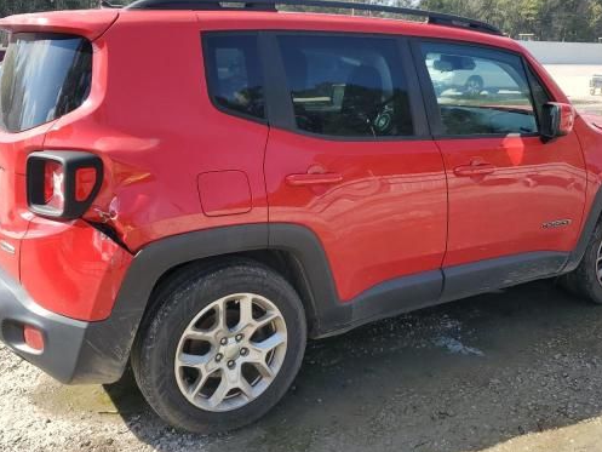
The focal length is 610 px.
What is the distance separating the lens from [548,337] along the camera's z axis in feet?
12.5

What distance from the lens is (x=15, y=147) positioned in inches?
98.8

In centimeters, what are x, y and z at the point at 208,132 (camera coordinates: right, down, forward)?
(-38, -38, 251)

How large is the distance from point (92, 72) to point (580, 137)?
286 cm

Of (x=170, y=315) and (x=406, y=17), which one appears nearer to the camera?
(x=170, y=315)

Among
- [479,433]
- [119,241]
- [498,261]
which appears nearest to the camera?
[119,241]

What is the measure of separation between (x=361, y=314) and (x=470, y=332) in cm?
113

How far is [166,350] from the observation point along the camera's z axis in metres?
2.59

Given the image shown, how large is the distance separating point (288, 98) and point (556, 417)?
2009mm

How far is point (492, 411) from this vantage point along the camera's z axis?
3.01 meters

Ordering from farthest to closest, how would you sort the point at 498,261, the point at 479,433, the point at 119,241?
1. the point at 498,261
2. the point at 479,433
3. the point at 119,241

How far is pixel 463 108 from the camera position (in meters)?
3.34

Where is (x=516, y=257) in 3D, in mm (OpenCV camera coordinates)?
(1287, 188, 3606)

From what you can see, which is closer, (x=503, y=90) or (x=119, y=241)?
(x=119, y=241)

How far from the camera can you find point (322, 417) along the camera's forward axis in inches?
117

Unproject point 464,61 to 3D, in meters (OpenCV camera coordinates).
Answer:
(0.93, -0.93, 3.41)

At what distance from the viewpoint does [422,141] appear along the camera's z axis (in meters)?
3.11

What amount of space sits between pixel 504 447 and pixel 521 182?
1.48 meters

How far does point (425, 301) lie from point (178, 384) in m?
1.38

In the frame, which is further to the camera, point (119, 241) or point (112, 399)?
point (112, 399)

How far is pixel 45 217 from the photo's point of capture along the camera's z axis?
7.90ft

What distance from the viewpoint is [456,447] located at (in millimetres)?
2752

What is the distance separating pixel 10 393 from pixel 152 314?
3.74 ft
